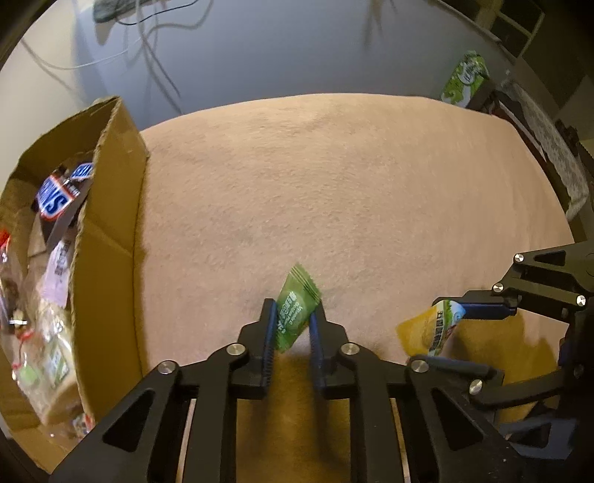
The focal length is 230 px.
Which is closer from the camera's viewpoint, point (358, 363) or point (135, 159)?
point (358, 363)

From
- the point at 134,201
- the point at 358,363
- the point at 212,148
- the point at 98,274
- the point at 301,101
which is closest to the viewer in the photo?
the point at 358,363

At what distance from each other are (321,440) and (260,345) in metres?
0.077

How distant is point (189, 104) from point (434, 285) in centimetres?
65.6

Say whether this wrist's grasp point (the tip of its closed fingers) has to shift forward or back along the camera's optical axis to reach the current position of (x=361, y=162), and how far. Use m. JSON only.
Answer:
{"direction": "forward", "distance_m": 0.032}

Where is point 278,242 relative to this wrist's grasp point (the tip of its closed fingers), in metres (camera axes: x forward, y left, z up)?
(0.003, 0.009, 0.036)

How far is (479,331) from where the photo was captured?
0.120 meters

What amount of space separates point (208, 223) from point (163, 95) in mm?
550

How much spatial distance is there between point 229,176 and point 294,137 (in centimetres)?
6.1

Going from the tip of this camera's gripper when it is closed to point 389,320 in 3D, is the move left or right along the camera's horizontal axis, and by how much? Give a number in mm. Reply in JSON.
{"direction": "right", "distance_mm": 56}

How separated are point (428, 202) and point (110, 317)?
231 millimetres

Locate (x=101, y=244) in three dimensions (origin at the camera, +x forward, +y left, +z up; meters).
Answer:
(0.098, 0.111, 0.000)

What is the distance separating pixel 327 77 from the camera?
0.528 m

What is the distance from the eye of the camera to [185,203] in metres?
0.139

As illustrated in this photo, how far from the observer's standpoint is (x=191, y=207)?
13.8 centimetres

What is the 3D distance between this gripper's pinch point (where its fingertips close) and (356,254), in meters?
0.048

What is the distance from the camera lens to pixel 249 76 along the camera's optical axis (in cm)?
46.8

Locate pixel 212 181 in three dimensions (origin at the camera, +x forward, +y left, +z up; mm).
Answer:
(146, 56, 43)

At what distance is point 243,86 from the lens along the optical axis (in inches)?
19.37

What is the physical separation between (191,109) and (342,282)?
624 mm

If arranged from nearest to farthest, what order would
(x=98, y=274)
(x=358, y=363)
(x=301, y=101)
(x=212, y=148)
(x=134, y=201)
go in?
(x=358, y=363) < (x=98, y=274) < (x=134, y=201) < (x=212, y=148) < (x=301, y=101)

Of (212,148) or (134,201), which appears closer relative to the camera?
(134,201)

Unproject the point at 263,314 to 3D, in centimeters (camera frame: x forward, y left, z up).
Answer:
(9.8, 1.4, -3.1)

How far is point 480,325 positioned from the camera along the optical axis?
0.122 meters

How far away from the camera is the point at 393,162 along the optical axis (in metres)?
0.167

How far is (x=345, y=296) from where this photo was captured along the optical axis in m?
0.125
